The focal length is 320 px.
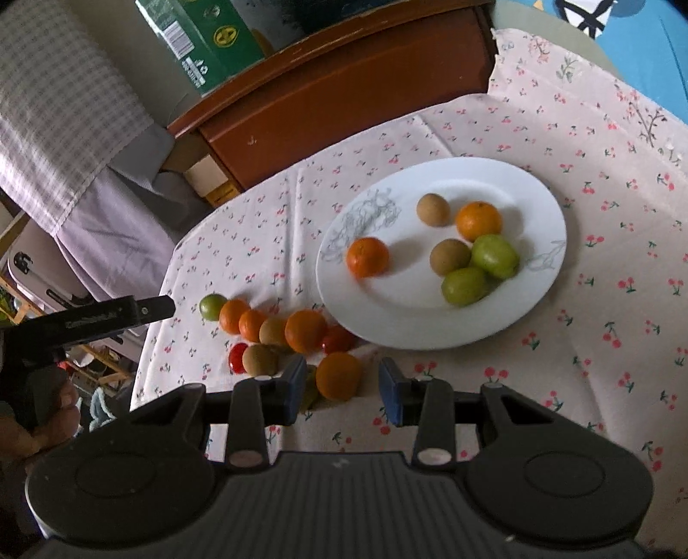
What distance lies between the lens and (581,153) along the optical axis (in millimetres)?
224

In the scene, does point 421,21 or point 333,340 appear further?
point 421,21

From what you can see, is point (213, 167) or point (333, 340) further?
point (213, 167)

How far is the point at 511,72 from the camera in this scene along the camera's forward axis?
0.295 meters

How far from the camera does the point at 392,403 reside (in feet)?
0.327

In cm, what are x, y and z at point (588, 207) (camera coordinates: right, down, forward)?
(19.9, -6.5, 19.2)

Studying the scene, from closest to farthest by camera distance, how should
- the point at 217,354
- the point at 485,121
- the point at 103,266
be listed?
the point at 217,354 < the point at 485,121 < the point at 103,266

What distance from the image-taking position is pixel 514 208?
220 millimetres

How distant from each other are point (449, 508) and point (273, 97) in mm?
451

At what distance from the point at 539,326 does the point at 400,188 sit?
187 mm

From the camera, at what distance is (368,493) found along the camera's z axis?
4.7 cm

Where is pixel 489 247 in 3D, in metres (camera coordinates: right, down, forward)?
(0.095, -0.026, 0.186)

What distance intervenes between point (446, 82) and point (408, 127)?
0.094 m

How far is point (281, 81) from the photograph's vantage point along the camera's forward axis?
0.349m

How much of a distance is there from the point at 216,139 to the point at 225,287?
23.1 cm

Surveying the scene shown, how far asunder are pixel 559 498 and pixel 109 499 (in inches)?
3.13

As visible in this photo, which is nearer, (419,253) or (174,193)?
(419,253)

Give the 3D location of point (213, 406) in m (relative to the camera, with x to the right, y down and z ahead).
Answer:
(-0.037, 0.034, 0.084)

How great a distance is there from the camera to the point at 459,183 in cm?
26.6

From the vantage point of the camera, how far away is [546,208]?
198mm

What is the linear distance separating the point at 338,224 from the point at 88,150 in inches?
21.63

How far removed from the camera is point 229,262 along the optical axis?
375 millimetres

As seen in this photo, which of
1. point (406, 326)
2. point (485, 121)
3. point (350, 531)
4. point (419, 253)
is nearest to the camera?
point (350, 531)
